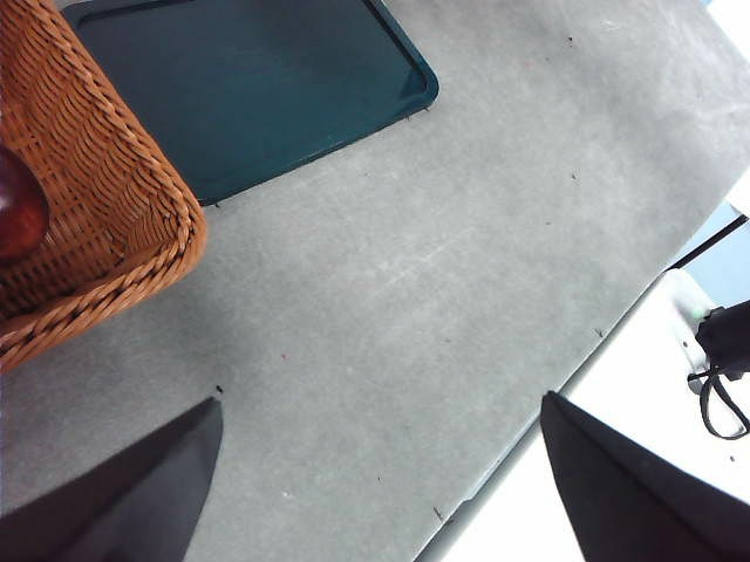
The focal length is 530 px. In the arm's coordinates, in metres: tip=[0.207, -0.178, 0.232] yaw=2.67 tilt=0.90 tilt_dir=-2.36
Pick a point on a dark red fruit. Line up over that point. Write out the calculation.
Dark red fruit: at (18, 218)
Where the gripper would land: (245, 500)
Error right in the picture ≈ -0.128 m
Error up in the picture ≈ 0.112 m
Picture right, in the arm's axes = (cos(yaw), sin(yaw)) = (cos(2.67), sin(2.67)) = (-0.891, 0.454)
Picture up, in the arm's axes = (-sin(yaw), cos(yaw)) = (-0.454, -0.891)
Move = error right · picture right + error up · picture up = -0.128 · (-0.891, 0.454) + 0.112 · (-0.454, -0.891) = (0.063, -0.158) m
New position = tip + move = (0.207, -0.178) + (0.063, -0.158) = (0.270, -0.336) m
Length of the move = √(0.063² + (-0.158)²) = 0.170 m
Lined up before moving (within 0.02 m)? 0.170 ≥ 0.02, so no
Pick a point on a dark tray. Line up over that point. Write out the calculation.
Dark tray: at (259, 82)
Where the gripper would land: (245, 500)
Error right in the picture ≈ -0.027 m (measured in the arm's xy plane; from this camera angle, the point appears right of the landing spot)
Error up in the picture ≈ 0.290 m
Picture right, in the arm's axes = (cos(yaw), sin(yaw)) = (cos(2.67), sin(2.67)) = (-0.891, 0.454)
Picture up, in the arm's axes = (-sin(yaw), cos(yaw)) = (-0.454, -0.891)
Move = error right · picture right + error up · picture up = -0.027 · (-0.891, 0.454) + 0.290 · (-0.454, -0.891) = (-0.108, -0.271) m
New position = tip + move = (0.207, -0.178) + (-0.108, -0.271) = (0.099, -0.449) m
Length of the move = √((-0.108)² + (-0.271)²) = 0.292 m
Lined up before moving (within 0.02 m)? 0.292 ≥ 0.02, so no
